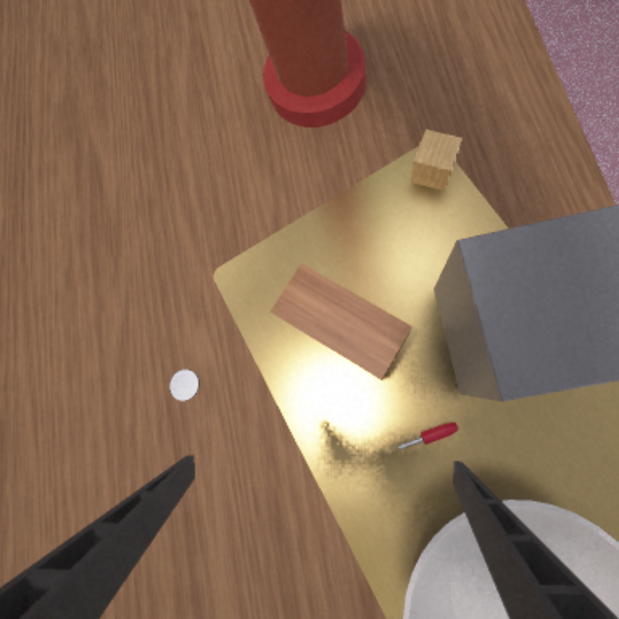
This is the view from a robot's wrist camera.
Input: fingertips to the box @ <550, 308>, full move in tool frame pls
A. 10.2 centimetres to the left / 5.4 centimetres up / 4.5 centimetres forward
B. 10.2 centimetres to the left / 5.4 centimetres down / 4.5 centimetres forward
C. 10.2 centimetres to the right / 5.4 centimetres up / 4.5 centimetres forward
D. 10.2 centimetres to the right / 5.4 centimetres down / 4.5 centimetres forward
Output: C
Input: How much more forward travel do the fingers need to be level with the coin @ <184, 384>?
A. 21.8 centimetres
B. 14.5 centimetres
C. 32.8 centimetres
Output: B
Input: To center the block @ <436, 160> on the gripper's axis, what sideways and vertical motion is required?
A. 7.2 centimetres to the left / 15.3 centimetres up
B. 7.2 centimetres to the right / 15.3 centimetres up
C. 7.2 centimetres to the right / 15.3 centimetres down
D. 7.2 centimetres to the left / 15.3 centimetres down
Output: B
Input: Q: in the end effector's frame, how should the end effector translate to align with the bowl @ <571, 537>?
A. 14.0 centimetres to the left / 8.5 centimetres up
B. 14.0 centimetres to the left / 8.5 centimetres down
C. 14.0 centimetres to the right / 8.5 centimetres down
D. 14.0 centimetres to the right / 8.5 centimetres up
Output: C
